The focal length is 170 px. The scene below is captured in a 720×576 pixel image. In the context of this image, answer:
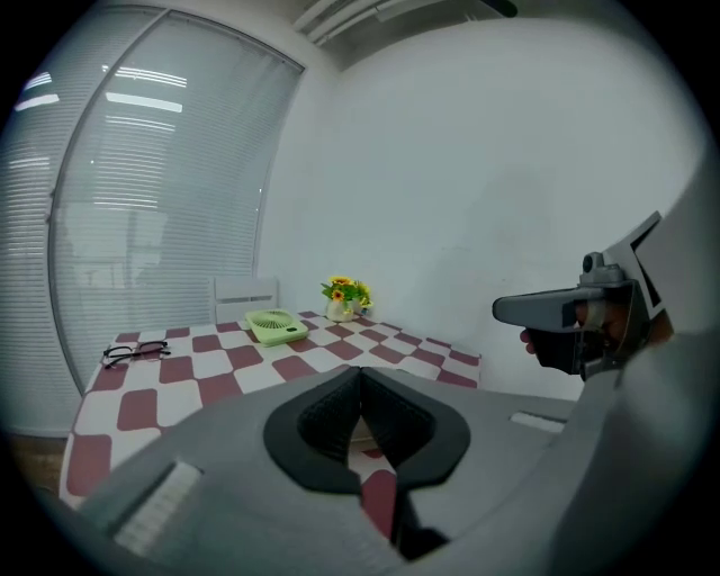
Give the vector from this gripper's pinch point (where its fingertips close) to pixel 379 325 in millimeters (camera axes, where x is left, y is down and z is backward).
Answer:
(-62, 89, -496)

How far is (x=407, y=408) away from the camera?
0.06m

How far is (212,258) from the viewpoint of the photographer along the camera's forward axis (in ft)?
2.19

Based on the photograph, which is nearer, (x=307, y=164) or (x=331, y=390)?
(x=331, y=390)

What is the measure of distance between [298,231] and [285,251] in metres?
0.17

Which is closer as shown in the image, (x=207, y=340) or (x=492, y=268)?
(x=207, y=340)

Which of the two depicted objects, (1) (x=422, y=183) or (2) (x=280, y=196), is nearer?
(1) (x=422, y=183)

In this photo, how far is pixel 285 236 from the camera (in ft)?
3.06

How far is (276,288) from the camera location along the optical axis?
0.93 metres

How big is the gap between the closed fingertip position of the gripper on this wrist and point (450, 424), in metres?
0.07

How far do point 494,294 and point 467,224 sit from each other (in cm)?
23.6

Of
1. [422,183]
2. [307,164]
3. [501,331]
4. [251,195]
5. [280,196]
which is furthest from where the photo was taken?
[307,164]

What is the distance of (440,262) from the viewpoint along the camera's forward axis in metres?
0.53

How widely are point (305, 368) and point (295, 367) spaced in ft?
0.07

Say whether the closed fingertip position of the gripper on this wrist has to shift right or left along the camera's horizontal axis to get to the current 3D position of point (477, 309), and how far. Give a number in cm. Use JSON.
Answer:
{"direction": "right", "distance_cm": 35.5}

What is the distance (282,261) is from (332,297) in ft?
1.86

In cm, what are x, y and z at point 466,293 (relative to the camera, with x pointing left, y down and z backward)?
(-33.4, 2.0, -48.5)

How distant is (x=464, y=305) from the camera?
1.600 ft

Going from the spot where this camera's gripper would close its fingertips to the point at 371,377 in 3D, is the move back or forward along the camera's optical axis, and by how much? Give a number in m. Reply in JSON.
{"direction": "back", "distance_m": 0.020}

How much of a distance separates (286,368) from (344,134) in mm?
1154

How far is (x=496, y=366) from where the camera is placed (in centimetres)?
41.8

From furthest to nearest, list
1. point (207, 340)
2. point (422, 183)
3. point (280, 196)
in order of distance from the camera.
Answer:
point (280, 196) → point (422, 183) → point (207, 340)

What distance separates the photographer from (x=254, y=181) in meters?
0.74

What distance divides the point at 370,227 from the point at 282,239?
1.806ft

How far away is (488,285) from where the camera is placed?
444 mm

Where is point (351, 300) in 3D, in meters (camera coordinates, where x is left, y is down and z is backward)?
(0.031, 0.050, -0.584)

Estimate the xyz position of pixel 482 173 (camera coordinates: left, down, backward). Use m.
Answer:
(-0.407, -0.378, -0.433)
